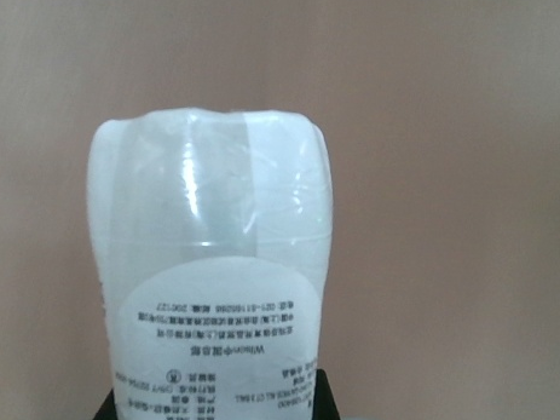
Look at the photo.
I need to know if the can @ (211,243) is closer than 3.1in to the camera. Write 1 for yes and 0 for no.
0
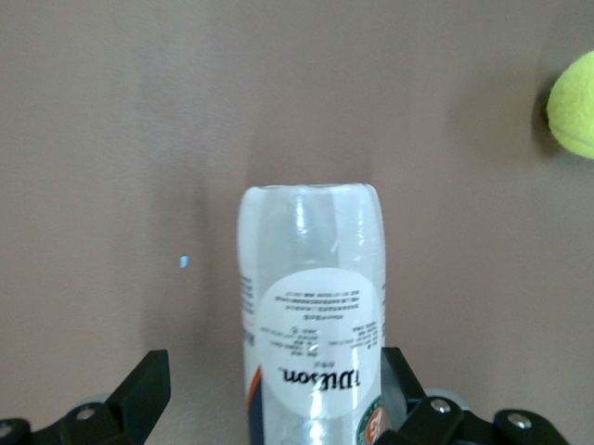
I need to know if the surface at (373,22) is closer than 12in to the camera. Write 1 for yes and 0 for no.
1
